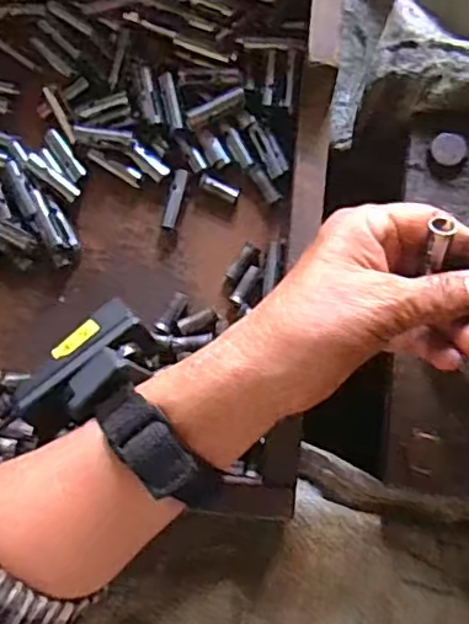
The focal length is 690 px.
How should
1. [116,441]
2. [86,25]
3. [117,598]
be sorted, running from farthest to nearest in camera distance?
1. [86,25]
2. [117,598]
3. [116,441]

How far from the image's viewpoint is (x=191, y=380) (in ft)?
0.97

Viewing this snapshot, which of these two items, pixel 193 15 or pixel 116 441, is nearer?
pixel 116 441

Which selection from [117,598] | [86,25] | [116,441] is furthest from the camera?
[86,25]

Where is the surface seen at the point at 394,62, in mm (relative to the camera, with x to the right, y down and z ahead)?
(91, -142, 397)

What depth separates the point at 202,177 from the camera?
1.395 ft

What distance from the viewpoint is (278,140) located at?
421mm

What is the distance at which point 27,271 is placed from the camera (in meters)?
0.42

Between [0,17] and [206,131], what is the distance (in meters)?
0.16

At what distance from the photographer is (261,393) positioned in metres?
0.30

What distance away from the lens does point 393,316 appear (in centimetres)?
29.6

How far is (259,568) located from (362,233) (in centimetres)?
21.0

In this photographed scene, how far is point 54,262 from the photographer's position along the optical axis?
0.42 metres

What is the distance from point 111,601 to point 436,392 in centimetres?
21.8

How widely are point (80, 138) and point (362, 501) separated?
27.7 centimetres

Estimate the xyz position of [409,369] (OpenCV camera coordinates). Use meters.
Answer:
(0.094, 0.031, 0.370)

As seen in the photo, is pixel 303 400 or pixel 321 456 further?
pixel 321 456

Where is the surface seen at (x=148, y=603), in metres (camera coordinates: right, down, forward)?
(-0.049, 0.165, 0.390)

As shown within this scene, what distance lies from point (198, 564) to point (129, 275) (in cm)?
17.8

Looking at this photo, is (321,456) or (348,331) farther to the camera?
(321,456)

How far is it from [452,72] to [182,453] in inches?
9.97

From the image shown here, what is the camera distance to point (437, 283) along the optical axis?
12.07 inches

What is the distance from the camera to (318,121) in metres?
0.38
